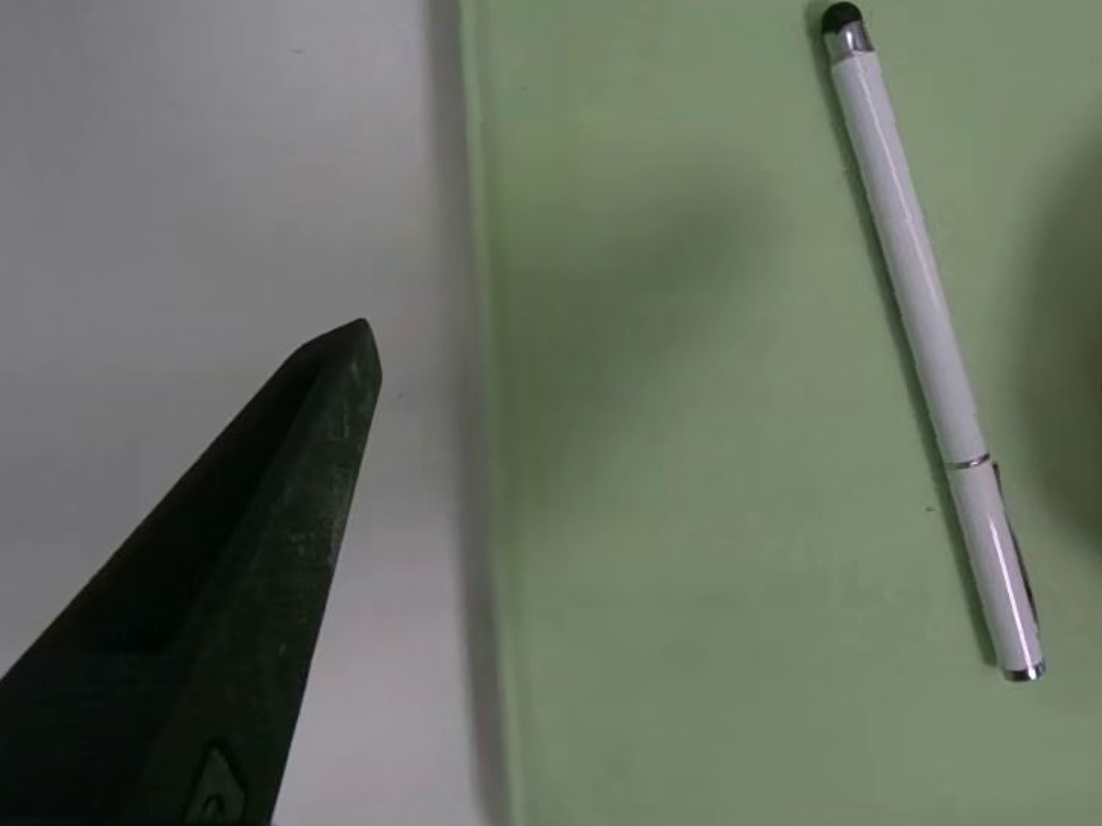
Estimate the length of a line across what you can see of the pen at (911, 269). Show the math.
Actual span ≈ 14.4 cm
Edge pixels: (836, 3), (1029, 680)
Span in pixels = √((1029 - 836)² + (680 - 3)²) = 704 px
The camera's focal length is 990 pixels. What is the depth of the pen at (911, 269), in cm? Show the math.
Depth = focal length × actual span / span in pixels = 990 × 14.4 / 704 = 20.2 cm
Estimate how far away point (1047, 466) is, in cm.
20.7
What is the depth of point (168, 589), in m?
0.08
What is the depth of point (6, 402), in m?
0.18
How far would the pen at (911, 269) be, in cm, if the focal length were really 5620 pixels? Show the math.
Depth = focal length × actual span / span in pixels = 5620 × 14.4 / 704 = 115.0 cm
